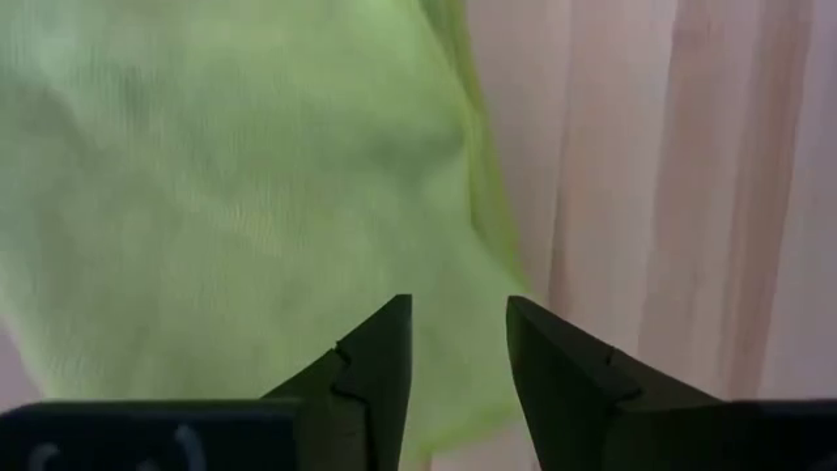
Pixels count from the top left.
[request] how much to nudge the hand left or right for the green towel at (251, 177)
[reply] 6.1 centimeters left.
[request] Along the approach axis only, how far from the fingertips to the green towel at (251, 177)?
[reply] 2.8 centimeters.
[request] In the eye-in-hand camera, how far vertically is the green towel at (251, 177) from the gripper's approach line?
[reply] 3.0 centimeters up.
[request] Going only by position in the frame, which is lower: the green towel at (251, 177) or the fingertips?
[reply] The fingertips.
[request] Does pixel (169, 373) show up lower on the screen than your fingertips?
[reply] Yes.
